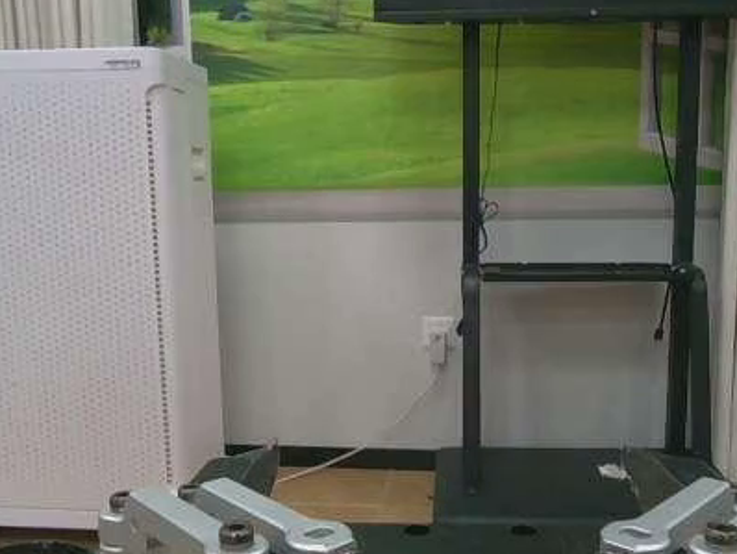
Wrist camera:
Tell me how far it is between point (x=647, y=375) and point (x=221, y=269). I need it in cm. Digits only.
Answer: 119
Tell me how far it is between point (x=43, y=538) and point (x=160, y=319). I need it in cm. Digits only.
Answer: 63
Tell me how far it is between point (x=613, y=210) and point (x=258, y=26). I need it in cm. Digits only.
Answer: 104
Point (x=613, y=210) is how far from the camera? I need it in cm. Digits only.
Answer: 184
If I'm looking through this camera, how far away is point (x=43, y=538)? I need it in cm. Digits only.
Answer: 169
What depth would a depth sensor at the camera report for point (x=647, y=375)? I need it in cm. Digits only.
Answer: 188
Depth of point (x=221, y=269) from the viewer? I need it in cm. Digits only.
Answer: 202
